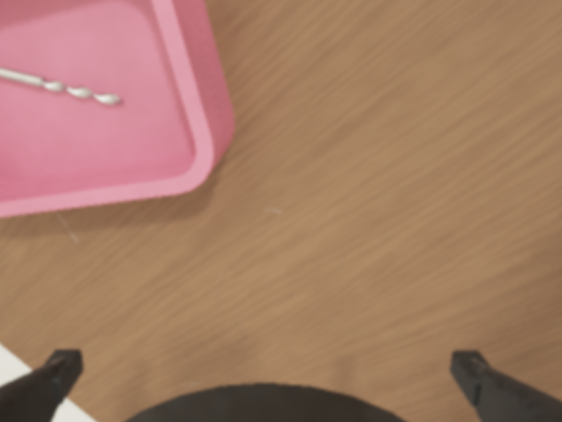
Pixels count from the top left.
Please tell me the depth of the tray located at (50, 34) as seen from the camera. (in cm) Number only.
22.4

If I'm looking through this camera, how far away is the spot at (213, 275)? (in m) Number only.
0.275

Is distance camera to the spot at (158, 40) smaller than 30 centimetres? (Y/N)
Y.

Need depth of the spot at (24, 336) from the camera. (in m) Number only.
0.329

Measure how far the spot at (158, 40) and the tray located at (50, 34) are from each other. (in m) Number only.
0.051

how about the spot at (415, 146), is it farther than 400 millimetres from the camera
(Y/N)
N.

